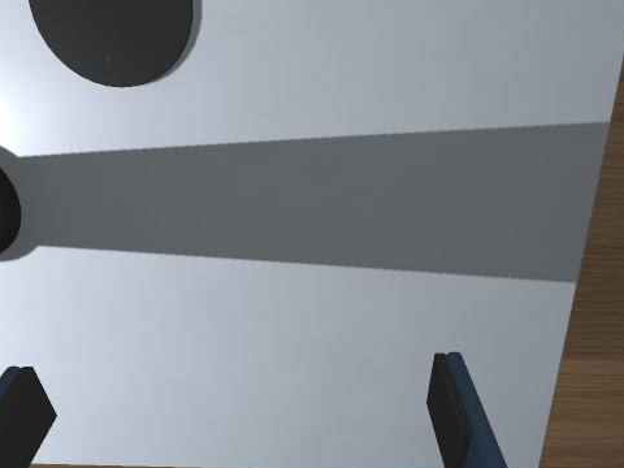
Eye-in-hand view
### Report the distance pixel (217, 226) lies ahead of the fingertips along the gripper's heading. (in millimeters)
202 mm or so.

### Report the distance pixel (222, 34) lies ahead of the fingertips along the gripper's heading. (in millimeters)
228 mm or so.

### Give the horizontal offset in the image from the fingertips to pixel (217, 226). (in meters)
Looks like 0.050 m left.

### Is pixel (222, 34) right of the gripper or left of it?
Left.

